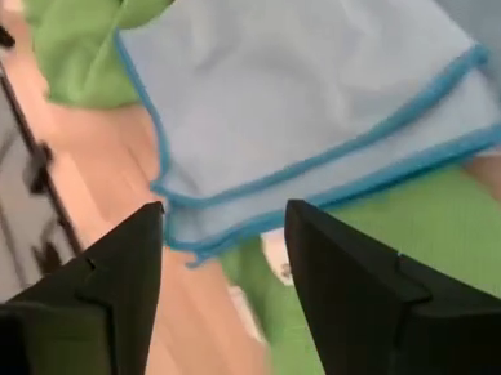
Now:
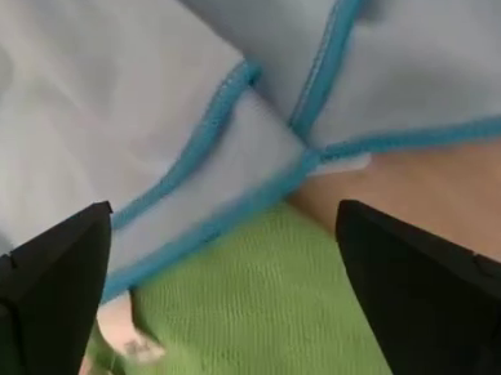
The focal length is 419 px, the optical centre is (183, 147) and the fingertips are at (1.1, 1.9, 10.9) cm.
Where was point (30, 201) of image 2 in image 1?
[214, 147]
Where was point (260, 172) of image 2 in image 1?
[464, 129]
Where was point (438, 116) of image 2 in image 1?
out of view
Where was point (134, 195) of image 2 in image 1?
[323, 148]
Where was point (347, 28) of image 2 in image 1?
out of view
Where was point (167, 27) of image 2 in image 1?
[412, 17]
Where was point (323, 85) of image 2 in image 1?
out of view
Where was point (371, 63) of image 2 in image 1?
out of view
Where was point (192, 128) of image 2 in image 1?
[415, 91]
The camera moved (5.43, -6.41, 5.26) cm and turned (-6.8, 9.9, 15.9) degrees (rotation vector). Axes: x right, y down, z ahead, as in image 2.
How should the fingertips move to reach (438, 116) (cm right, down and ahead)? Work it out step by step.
Match in image 1: out of view, so can't triangulate
Estimated depth ≈ 12.3 cm
Right of the camera = (x - centre x) · depth / focal length = (438 - 183) · 12.3 / 419 = 7.5 cm
Down from the camera = (y - centre y) · depth / focal length = (116 - 147) · 12.3 / 419 = -0.9 cm
From the fingertips = (right, down, depth) - fingertips = (7.5, -0.9, 12.3) - (1.1, 1.9, 10.9) = (6.4, -2.8, 1.4) cm
Between the fingers? no
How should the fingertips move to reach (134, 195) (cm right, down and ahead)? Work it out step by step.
Match in image 1: (323, 148)
Lens distortion: small
With the camera's turn undone = (323, 148) rotated by (6.8, -9.9, -15.9) degrees = (236, 72)
Shift in y = 72 - 195 = -123 px
Pixels from centre = 72 - 147 = -75 px
Depth = (focal length · move down - pixels from centre · move ahead) / shift = (419 · (-6.41) - (-75) · 5.26) / (-123) = (-2685.79 - (-394.5)) / (-123) = -2291.29 / (-123) = 18.6 cm
Right of the camera = (x - centre x) · depth / focal length = (134 - 183) · 18.6 / 419 = -2.2 cm
Down from the camera = (y - centre y) · depth / focal length = (195 - 147) · 18.6 / 419 = 2.1 cm
From the fingertips = (right, down, depth) - fingertips = (-2.2, 2.1, 18.6) - (1.1, 1.9, 10.9) = (-3.3, 0.2, 7.7) cm
Between the fingers? no
